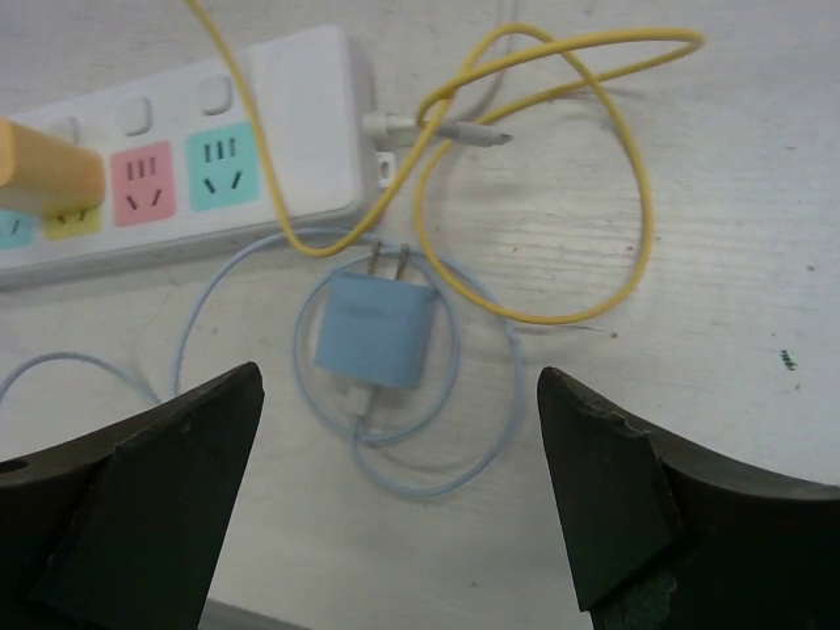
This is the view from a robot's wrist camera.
After a top-bottom mirror of this image, would the yellow charger plug sit in the right or left half? Format: JSON
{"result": "left"}
If the robot turned its wrist camera as little as possible so that the white power strip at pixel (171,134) just slipped out of view, would it turn left or right? Format: JSON
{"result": "right"}
To drag the yellow charger plug away from the centre of the photo, which way should it be pulled, left or right? Format: JSON
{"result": "left"}
Cropping away the half of the image without the white power strip, which half would be kept, right or left? Format: JSON
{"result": "left"}
